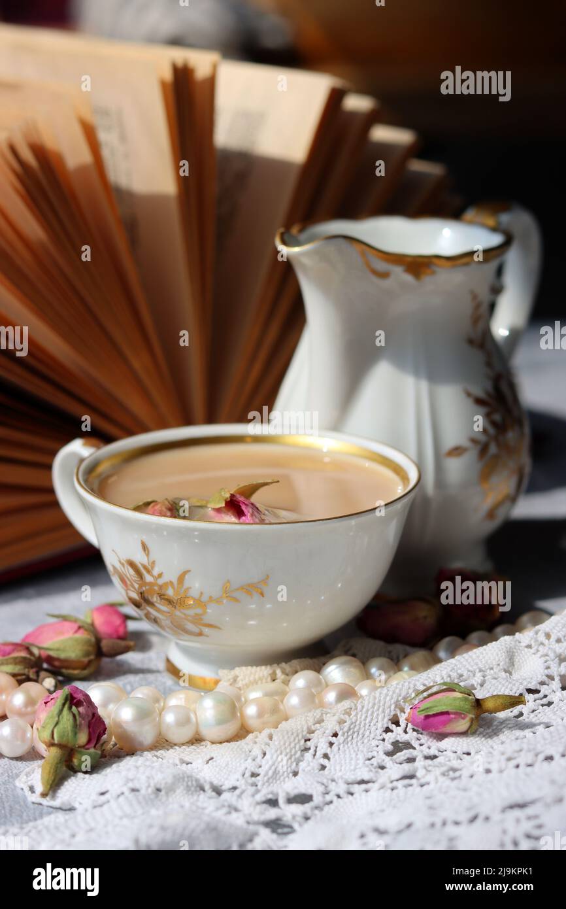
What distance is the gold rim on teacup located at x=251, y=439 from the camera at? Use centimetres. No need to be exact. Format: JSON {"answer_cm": 45}
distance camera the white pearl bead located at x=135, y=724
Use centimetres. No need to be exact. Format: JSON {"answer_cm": 38}
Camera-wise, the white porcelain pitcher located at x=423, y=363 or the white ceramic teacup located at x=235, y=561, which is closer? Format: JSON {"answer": "white ceramic teacup"}
